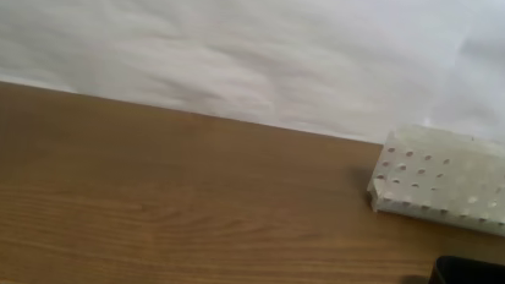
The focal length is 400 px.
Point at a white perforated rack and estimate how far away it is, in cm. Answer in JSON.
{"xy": [453, 179], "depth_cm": 45.1}
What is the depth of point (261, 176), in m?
0.497
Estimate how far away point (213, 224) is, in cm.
40.3
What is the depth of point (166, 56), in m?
0.583
